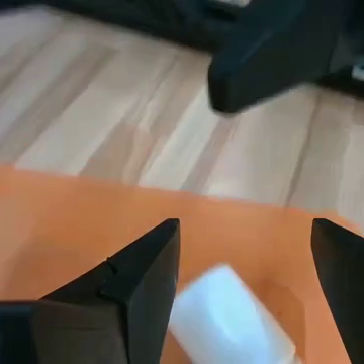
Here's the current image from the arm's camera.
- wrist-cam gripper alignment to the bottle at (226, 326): left: 0 inches, down: 2 inches
